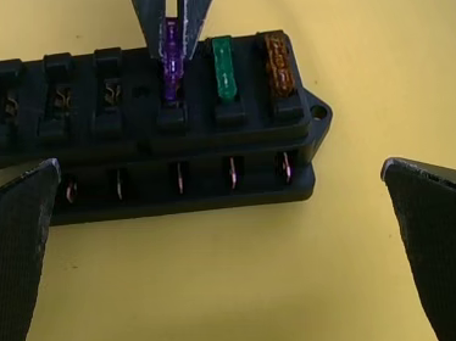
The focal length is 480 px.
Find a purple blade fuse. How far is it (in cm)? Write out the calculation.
Position in the image: (173, 45)
Endpoints: (173, 17), (173, 101)
Apparent size = 101 - 17 = 84 px
Physical size ~ 2.3 cm
Depth = focal length * physical size / apparent size = 480 * 2.3 / 84 = 13.1 cm
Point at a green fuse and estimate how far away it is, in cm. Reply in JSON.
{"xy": [222, 44], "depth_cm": 14.2}
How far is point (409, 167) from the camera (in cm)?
9.2
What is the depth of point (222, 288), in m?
0.14
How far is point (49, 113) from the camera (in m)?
0.13
